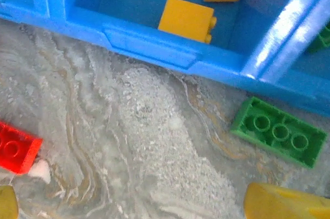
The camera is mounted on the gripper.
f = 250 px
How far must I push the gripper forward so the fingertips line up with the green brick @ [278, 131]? 10.5 cm more.
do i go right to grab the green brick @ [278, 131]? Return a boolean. True
